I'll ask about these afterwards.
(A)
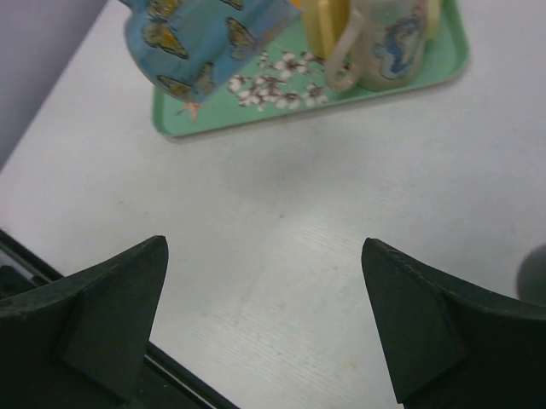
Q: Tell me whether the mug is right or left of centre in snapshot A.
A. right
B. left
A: A.
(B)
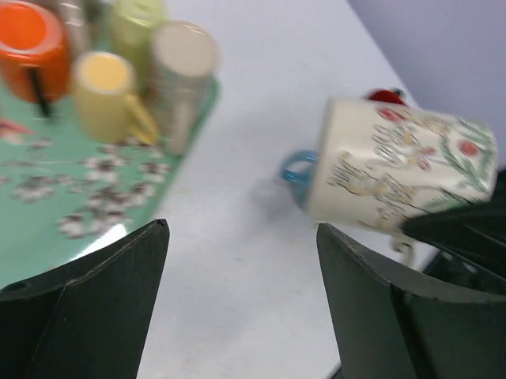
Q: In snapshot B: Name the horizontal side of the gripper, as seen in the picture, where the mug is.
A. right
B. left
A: B.
